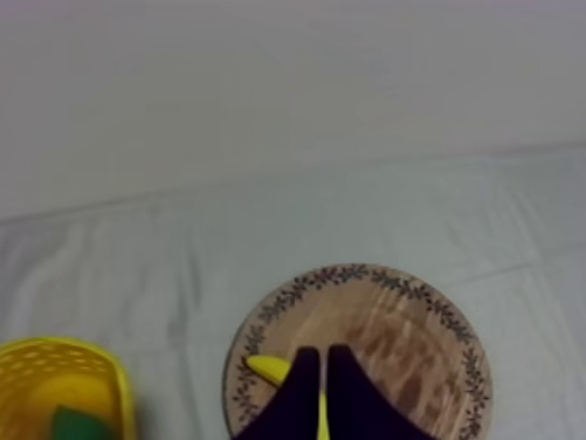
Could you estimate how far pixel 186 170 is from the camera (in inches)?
24.33

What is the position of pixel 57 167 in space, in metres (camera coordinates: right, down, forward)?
(-0.314, -0.070, 0.543)

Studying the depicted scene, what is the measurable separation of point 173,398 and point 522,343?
18.19 inches

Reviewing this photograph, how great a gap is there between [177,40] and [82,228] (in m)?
0.308

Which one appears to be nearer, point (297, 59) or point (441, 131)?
point (297, 59)

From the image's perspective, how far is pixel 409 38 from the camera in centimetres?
51.5

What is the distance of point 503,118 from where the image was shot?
0.686 m

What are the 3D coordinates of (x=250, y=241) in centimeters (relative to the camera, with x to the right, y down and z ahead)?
(-5.8, 3.0, 62.2)

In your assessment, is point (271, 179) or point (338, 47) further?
point (271, 179)

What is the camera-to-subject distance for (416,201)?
68.8 centimetres

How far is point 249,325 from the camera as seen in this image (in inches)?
21.57

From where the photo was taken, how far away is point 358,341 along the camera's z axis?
558mm

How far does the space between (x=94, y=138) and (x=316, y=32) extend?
300mm

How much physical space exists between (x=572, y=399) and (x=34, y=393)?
693 millimetres

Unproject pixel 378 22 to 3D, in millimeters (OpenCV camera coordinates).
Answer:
(98, -231, 487)

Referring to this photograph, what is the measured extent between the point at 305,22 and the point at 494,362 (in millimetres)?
484

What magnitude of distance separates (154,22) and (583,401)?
2.363 feet

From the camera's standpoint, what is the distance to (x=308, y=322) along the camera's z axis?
1.846 ft

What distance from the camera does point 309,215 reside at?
65.7 centimetres

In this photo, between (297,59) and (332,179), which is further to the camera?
(332,179)

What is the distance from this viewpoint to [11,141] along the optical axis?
0.482 m
